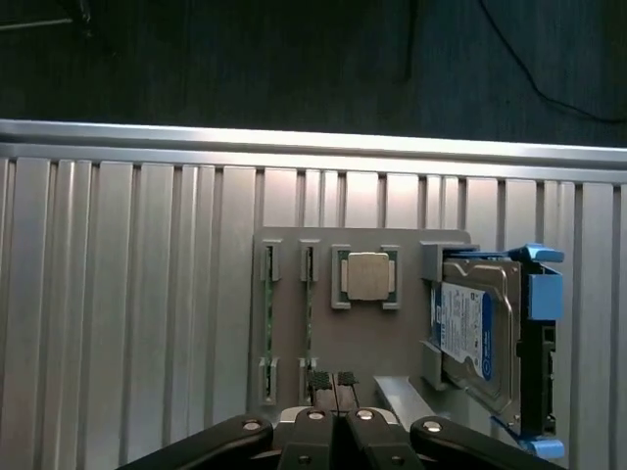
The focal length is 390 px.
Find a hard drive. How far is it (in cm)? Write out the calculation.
Location: (475, 301)
Edges: (475, 398), (476, 259)
Size in the image = √((476 − 475)² + (398 − 259)²) = 139 px
True size ≈ 9.9 cm
Distance = focal length × true size ÷ size in the image = 390 × 9.9 ÷ 139 = 27.8 cm
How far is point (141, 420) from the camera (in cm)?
36.3
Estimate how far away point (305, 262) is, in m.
0.345
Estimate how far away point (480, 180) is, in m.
0.382
